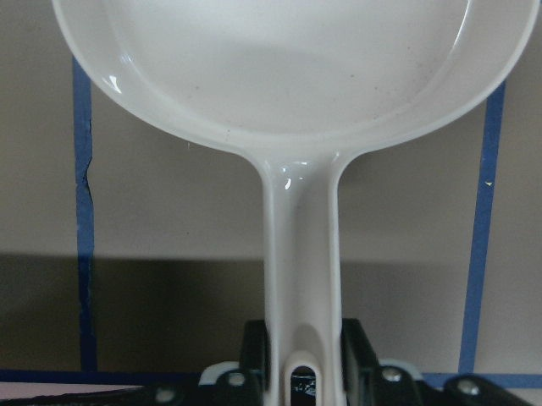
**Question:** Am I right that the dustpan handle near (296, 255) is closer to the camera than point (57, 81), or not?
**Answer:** yes

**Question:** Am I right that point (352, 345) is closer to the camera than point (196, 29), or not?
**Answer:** yes

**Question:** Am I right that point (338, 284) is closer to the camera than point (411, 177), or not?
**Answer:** yes

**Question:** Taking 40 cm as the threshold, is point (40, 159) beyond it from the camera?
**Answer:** no

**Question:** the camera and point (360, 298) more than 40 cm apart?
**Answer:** no

